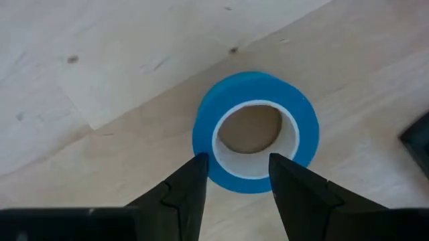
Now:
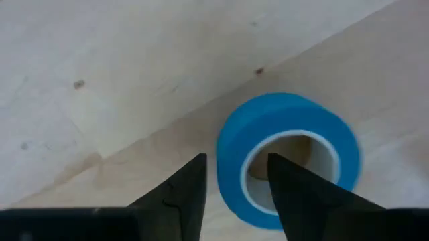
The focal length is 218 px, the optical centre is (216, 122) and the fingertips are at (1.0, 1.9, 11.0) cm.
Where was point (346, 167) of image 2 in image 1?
[305, 137]
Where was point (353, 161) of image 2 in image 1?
[313, 133]
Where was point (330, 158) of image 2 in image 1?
[291, 127]
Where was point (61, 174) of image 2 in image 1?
[53, 145]
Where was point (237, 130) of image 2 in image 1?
[211, 100]
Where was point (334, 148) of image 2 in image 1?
[293, 118]
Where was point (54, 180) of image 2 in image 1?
[47, 150]
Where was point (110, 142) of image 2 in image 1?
[100, 114]
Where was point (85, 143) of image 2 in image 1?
[77, 115]
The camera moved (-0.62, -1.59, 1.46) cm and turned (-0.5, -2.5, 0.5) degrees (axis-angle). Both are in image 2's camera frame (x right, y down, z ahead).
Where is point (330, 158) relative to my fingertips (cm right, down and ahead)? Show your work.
Match in image 1: (291, 127)
Lens distortion: small
Without the rotation = (291, 127) rotated by (0.5, 2.5, -0.5) degrees = (302, 124)
Shift in y = 124 - 158 = -34 px
Pixels from centre = 124 - 122 = 2 px
Depth = (focal length * move down - pixels from centre * move ahead) / shift = (218 * (-1.59) - 2 * 1.46) / (-34) = (-346.62 - 2.92) / (-34) = -349.54 / (-34) = 10.3 cm
Right of the camera = (x - centre x) * depth / focal length = (330 - 216) * 10.3 / 218 = 5.4 cm
Down from the camera = (y - centre y) * depth / focal length = (158 - 122) * 10.3 / 218 = 1.7 cm
Offset = (right, down, depth) - fingertips = (5.4, 1.7, 10.3) - (1.0, 1.9, 11.0) = (4.4, -0.2, -0.7) cm
Between the fingers? maybe
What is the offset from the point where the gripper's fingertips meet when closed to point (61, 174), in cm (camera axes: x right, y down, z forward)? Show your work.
Match in image 1: (53, 145)
Lens distortion: small
Without the rotation = (53, 145) rotated by (0.5, 2.5, -0.5) degrees = (68, 144)
Shift in y = 144 - 174 = -30 px
Pixels from centre = 144 - 122 = 22 px
Depth = (focal length * move down - pixels from centre * move ahead) / shift = (218 * (-1.59) - 22 * 1.46) / (-30) = (-346.62 - 32.12) / (-30) = -378.74 / (-30) = 12.6 cm
Right of the camera = (x - centre x) * depth / focal length = (61 - 216) * 12.6 / 218 = -9.0 cm
Down from the camera = (y - centre y) * depth / focal length = (174 - 122) * 12.6 / 218 = 3.0 cm
Offset = (right, down, depth) - fingertips = (-9.0, 3.0, 12.6) - (1.0, 1.9, 11.0) = (-10.0, 1.1, 1.6) cm
Between the fingers? no
